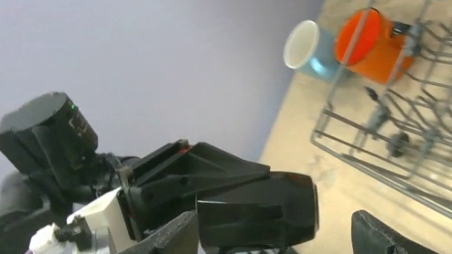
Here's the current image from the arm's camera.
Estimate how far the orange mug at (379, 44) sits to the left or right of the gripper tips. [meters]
Roughly 0.141 m right for the orange mug at (379, 44).
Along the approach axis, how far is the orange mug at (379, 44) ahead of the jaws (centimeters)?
The orange mug at (379, 44): 36.7 cm.
